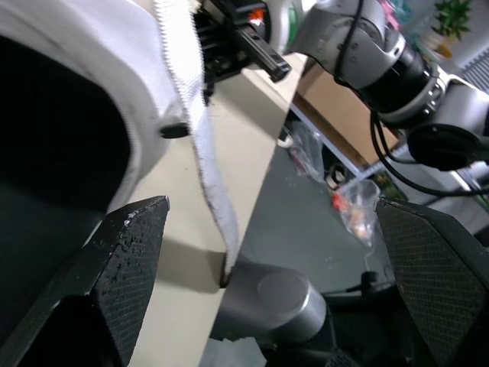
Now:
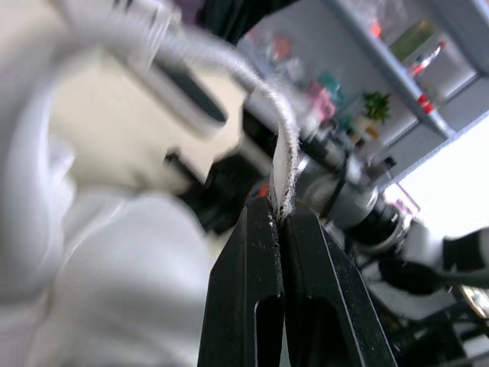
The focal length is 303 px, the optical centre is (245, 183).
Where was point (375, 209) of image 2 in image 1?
[401, 60]
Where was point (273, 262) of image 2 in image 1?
on the gripper
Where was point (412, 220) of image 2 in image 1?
[453, 80]
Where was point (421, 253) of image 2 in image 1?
[459, 116]
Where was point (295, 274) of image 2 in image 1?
on the gripper
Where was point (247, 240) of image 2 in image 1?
on the gripper
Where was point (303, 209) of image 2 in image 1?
on the gripper
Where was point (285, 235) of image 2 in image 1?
on the gripper
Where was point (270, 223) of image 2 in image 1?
on the gripper
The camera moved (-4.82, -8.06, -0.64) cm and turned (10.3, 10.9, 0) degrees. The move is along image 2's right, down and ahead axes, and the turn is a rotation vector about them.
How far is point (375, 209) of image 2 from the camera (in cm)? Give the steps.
Same point in image 1: (401, 60)
Lens distortion: small
With the camera's turn undone = (401, 60) rotated by (-10.3, -10.9, 0) degrees = (328, 126)
Shift in y = 126 - 209 = -83 px
Pixels from centre = 126 - 183 = -57 px
Depth = (focal length * move down - pixels from centre * move ahead) / shift = (303 * (-8.06) - (-57) * (-0.64)) / (-83) = (-2442.18 - 36.48) / (-83) = -2478.66 / (-83) = 29.9 cm
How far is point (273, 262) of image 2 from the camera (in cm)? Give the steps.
Same point in image 1: it moves with the camera, so can't triangulate
Depth by eye ≈ 6.2 cm
